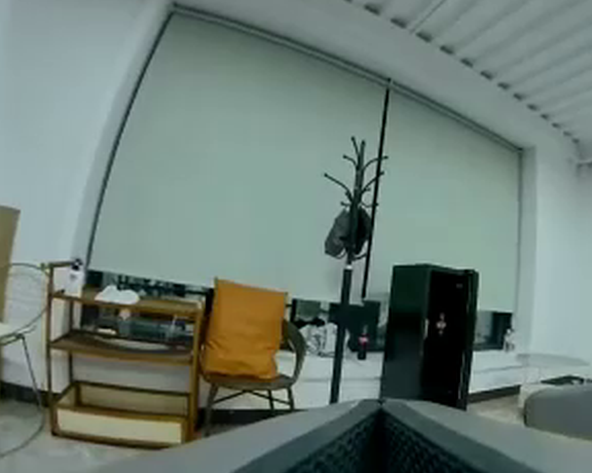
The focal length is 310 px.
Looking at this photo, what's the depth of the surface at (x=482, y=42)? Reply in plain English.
The z-distance from the camera to the surface at (x=482, y=42) is 2.02 m.
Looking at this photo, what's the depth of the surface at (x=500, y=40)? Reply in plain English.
The z-distance from the camera to the surface at (x=500, y=40) is 1.92 m.
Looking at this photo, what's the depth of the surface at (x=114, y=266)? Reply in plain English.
The z-distance from the camera to the surface at (x=114, y=266) is 1.78 m.
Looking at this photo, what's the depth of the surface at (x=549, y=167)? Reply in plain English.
The z-distance from the camera to the surface at (x=549, y=167) is 2.68 m.
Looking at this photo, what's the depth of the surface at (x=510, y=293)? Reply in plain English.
The z-distance from the camera to the surface at (x=510, y=293) is 2.57 m.
